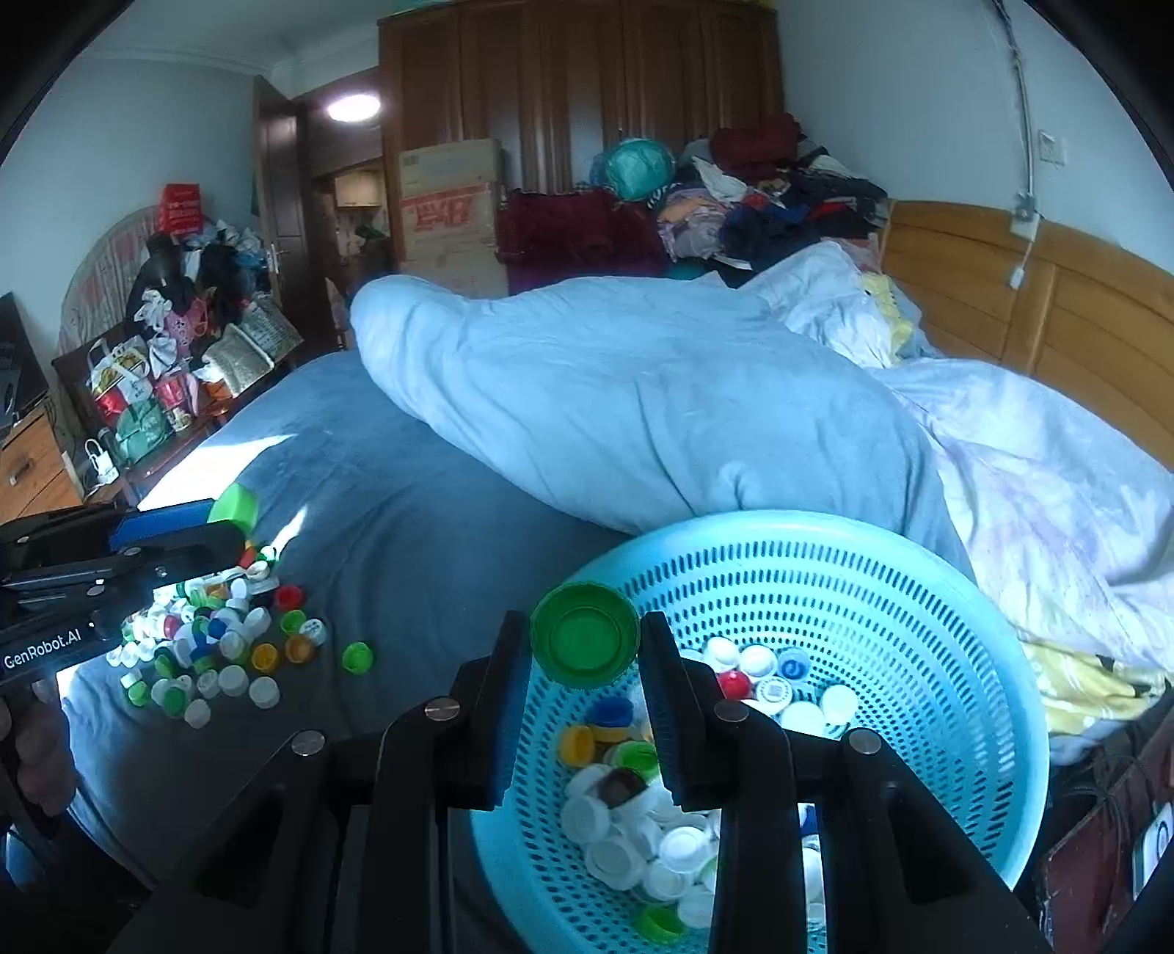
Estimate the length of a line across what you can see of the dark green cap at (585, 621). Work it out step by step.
True size ≈ 2.8 cm
Edges: (585, 583), (585, 689)
Apparent size = 689 - 583 = 106 px
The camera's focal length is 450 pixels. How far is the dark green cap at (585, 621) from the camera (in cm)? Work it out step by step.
Distance from the camera = focal length × true size / apparent size = 450 × 2.8 / 106 = 11.9 cm
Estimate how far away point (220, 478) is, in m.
0.666
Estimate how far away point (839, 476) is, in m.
0.424
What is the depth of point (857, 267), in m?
1.031
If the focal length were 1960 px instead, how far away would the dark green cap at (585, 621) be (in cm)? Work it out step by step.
Distance from the camera = focal length × true size / apparent size = 1960 × 2.8 / 106 = 51.8 cm
